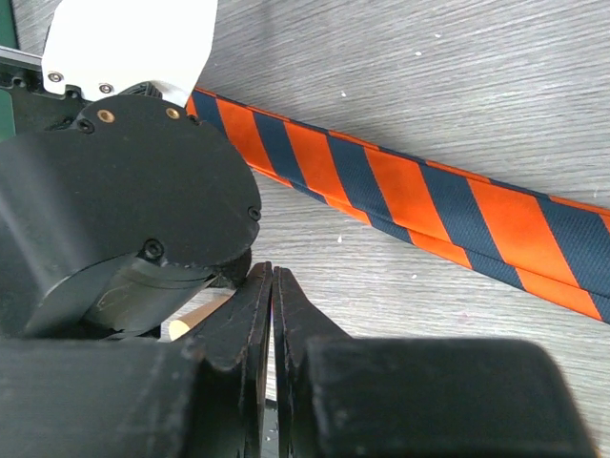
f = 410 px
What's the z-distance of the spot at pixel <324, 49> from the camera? 23.9 centimeters
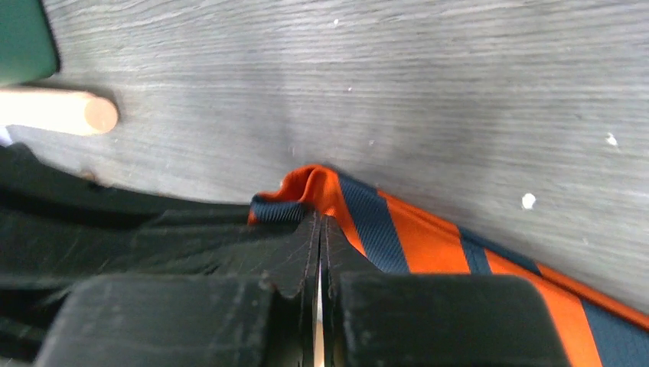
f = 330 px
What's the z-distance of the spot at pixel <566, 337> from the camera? 11.3 centimeters
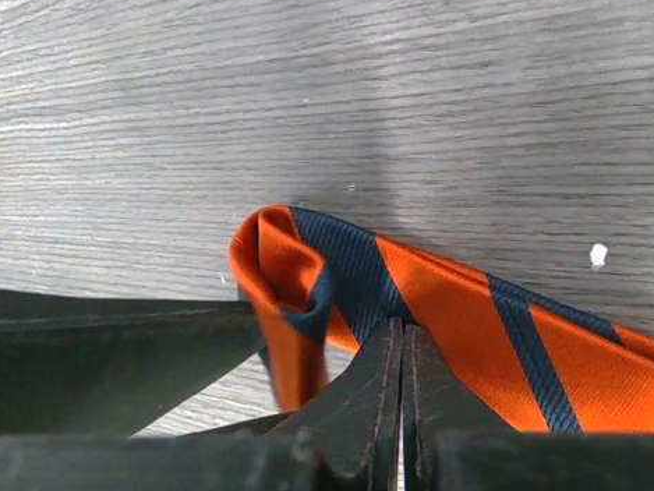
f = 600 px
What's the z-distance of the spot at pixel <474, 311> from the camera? 13.2 centimeters
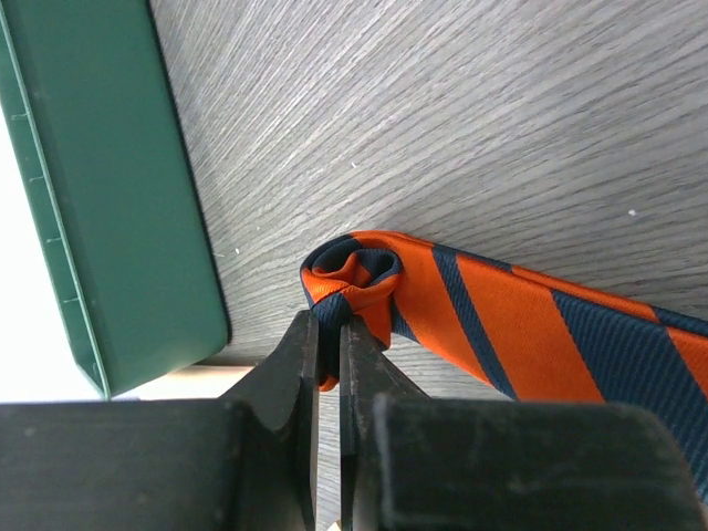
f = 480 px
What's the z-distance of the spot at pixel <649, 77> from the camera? 9.7 centimeters
